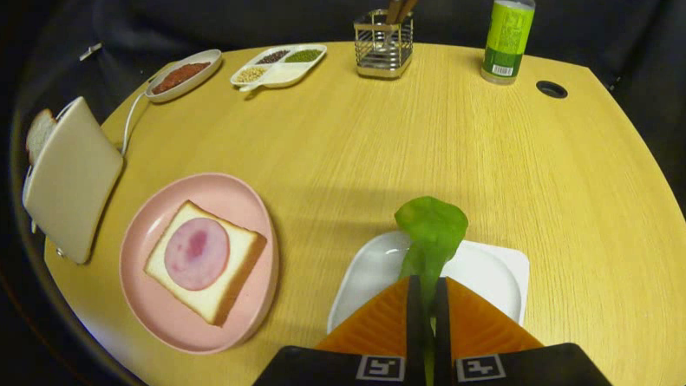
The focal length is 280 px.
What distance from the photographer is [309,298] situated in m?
0.22

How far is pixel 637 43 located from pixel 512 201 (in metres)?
0.71

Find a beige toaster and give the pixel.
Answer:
(72, 179)

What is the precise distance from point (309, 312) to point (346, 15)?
2.082 ft

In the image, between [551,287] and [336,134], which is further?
[336,134]

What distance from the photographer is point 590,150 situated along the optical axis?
0.26m

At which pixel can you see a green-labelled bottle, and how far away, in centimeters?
[509, 28], 27.7 centimeters

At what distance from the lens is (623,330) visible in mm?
125

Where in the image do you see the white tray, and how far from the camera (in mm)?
(498, 270), 193 mm

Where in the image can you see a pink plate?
[164,314]

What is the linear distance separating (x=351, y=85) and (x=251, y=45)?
0.43 m

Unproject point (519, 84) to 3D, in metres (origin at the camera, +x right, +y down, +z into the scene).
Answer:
(0.277, -0.205, 0.365)

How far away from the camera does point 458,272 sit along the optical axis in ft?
0.67

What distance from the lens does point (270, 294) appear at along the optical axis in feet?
0.68

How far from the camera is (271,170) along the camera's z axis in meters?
0.32

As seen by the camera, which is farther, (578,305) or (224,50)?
(224,50)

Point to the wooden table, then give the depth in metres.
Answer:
[563, 193], 0.230 metres

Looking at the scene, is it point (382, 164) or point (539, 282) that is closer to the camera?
point (539, 282)

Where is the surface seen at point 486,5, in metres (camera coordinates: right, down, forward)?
(0.264, -0.454, 0.415)

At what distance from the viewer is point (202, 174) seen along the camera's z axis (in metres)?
0.28

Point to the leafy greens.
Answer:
(433,227)

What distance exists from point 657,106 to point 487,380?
813mm

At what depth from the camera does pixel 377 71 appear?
40.4 cm
